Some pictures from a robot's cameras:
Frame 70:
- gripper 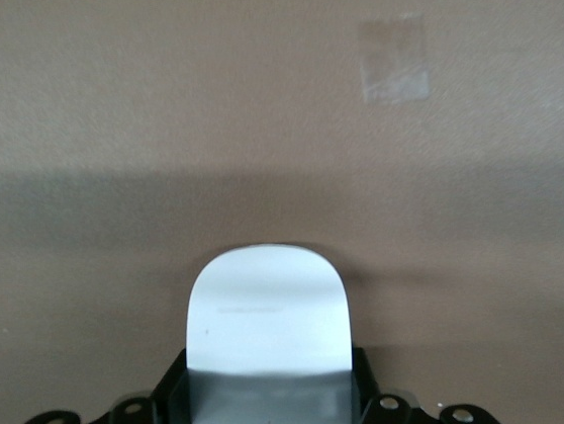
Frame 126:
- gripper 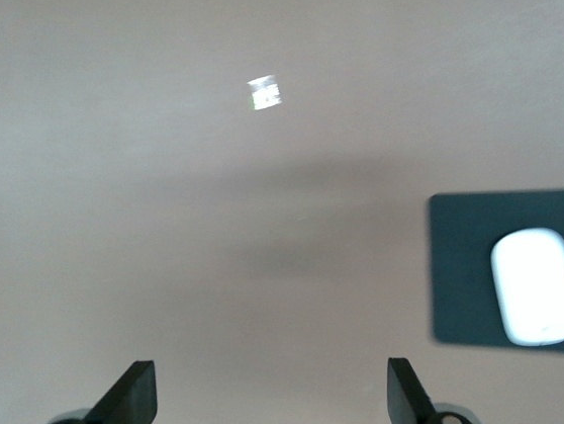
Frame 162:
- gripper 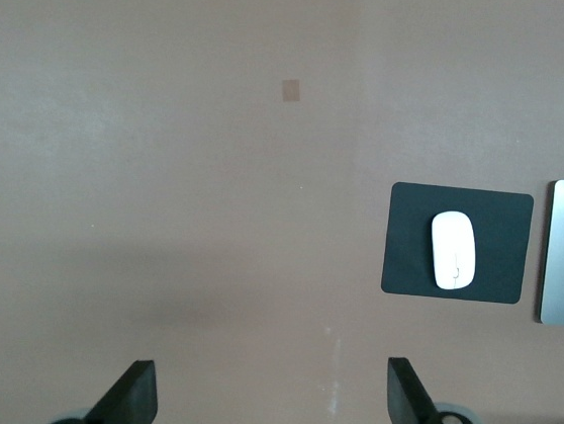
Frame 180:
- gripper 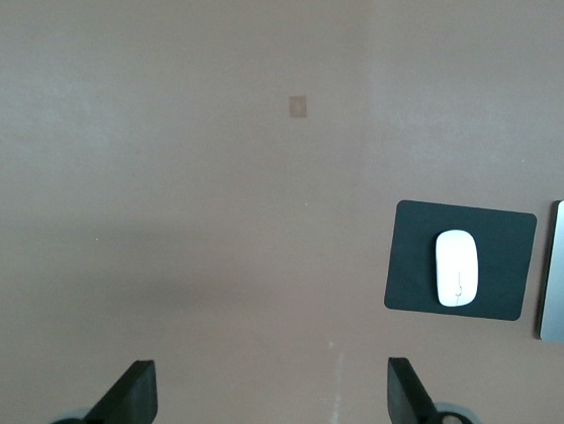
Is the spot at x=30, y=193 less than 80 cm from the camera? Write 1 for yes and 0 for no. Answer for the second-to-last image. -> 1
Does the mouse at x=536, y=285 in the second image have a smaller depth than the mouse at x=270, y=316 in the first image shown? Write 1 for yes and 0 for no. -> 0
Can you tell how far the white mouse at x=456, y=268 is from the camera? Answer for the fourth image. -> roughly 53.8 cm
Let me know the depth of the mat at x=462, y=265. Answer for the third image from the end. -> roughly 37.5 cm
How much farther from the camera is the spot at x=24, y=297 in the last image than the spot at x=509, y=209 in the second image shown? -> 24.2 cm
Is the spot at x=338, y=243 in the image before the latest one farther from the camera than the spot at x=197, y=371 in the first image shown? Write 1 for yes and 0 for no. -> 1
